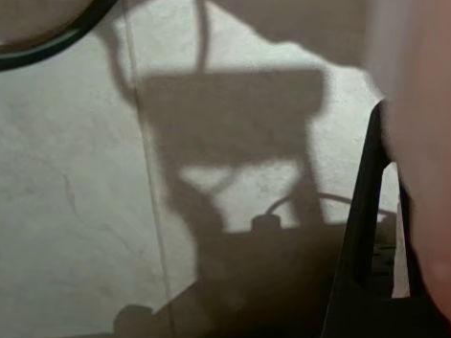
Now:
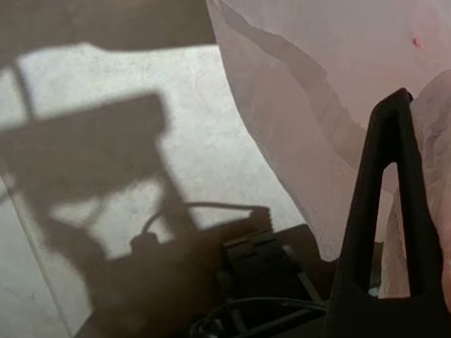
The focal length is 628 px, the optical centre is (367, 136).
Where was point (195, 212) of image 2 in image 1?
[327, 204]
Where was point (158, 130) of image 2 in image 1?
[312, 110]
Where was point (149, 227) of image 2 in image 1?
[275, 209]
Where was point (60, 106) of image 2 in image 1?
[218, 63]
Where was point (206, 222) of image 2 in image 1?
[334, 217]
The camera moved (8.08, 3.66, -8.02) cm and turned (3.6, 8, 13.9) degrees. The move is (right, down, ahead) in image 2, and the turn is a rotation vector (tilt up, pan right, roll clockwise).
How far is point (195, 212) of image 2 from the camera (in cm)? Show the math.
Match in image 1: (327, 204)
Lens distortion: small
With the camera's turn undone = (327, 204) rotated by (-3.6, -8, -13.9) degrees = (261, 264)
Disparity in x = 261 - 195 = 66 px
Pixels from centre = 261 - 367 = -106 px
Depth = (focal length · move right - pixels from centre · move ahead) / disparity = (628 · 8.08 - (-106) · (-8.02)) / 66 = (5074.24 - 850.12) / 66 = 4224.12 / 66 = 64.0 cm
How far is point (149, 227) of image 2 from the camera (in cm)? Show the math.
Match in image 1: (275, 209)
Lens distortion: small
With the camera's turn undone = (275, 209) rotated by (-3.6, -8, -13.9) degrees = (209, 283)
Disparity in x = 209 - 149 = 60 px
Pixels from centre = 209 - 367 = -158 px
Depth = (focal length · move right - pixels from centre · move ahead) / disparity = (628 · 8.08 - (-158) · (-8.02)) / 60 = (5074.24 - 1267.16) / 60 = 3807.08 / 60 = 63.5 cm
